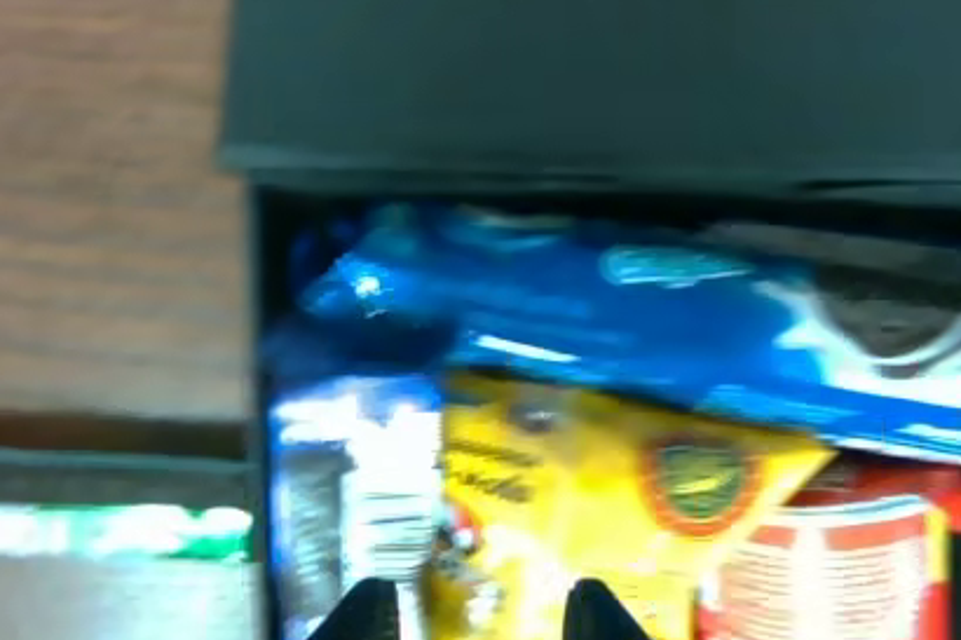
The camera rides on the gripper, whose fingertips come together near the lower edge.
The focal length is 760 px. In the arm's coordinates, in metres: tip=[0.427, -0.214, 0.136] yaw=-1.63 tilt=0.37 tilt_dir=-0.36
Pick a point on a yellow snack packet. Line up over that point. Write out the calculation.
Yellow snack packet: pixel (612, 488)
Going straight down, the gripper lands at: (435, 490)
Error right in the picture ≈ 0.036 m
Error up in the picture ≈ -0.001 m
Picture right, in the arm's axes = (cos(yaw), sin(yaw)) = (cos(-1.63), sin(-1.63)) = (-0.059, -0.998)
Picture up, in the arm's axes = (-sin(yaw), cos(yaw)) = (0.998, -0.059)
Move = error right * picture right + error up * picture up = 0.036 * (-0.059, -0.998) + (-0.001) * (0.998, -0.059) = (-0.003, -0.036) m
Target = tip + move = (0.427, -0.214) + (-0.003, -0.036) = (0.424, -0.250) m
Distance to move = sqrt((-0.003)^2 + (-0.036)^2) = 0.036 m
Already lined up (within 0.02 m)? 0.036 >= 0.02, so no
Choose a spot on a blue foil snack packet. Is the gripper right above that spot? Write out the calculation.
Blue foil snack packet: pixel (929, 371)
Going straight down, the gripper lands at: (435, 490)
Error right in the picture ≈ 0.106 m
Error up in the picture ≈ 0.023 m
Picture right, in the arm's axes = (cos(yaw), sin(yaw)) = (cos(-1.63), sin(-1.63)) = (-0.059, -0.998)
Picture up, in the arm's axes = (-sin(yaw), cos(yaw)) = (0.998, -0.059)
Move = error right * picture right + error up * picture up = 0.106 * (-0.059, -0.998) + 0.023 * (0.998, -0.059) = (0.017, -0.107) m
Target = tip + move = (0.427, -0.214) + (0.017, -0.107) = (0.444, -0.321) m
Distance to move = sqrt(0.017^2 + (-0.107)^2) = 0.108 m
Lined up (within 0.02 m)? 0.108 >= 0.02, so no
